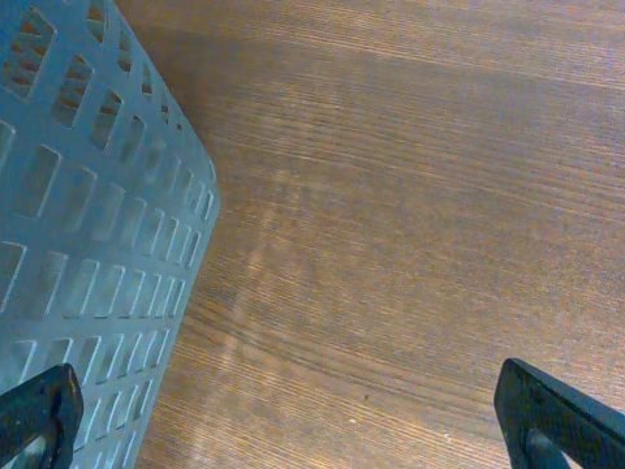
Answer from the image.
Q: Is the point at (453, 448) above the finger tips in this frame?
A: No.
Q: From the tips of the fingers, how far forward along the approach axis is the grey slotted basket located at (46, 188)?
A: 3.1 inches forward.
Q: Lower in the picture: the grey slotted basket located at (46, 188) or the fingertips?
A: The fingertips are lower in the picture.
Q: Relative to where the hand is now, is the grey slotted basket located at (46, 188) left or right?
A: My answer: left.
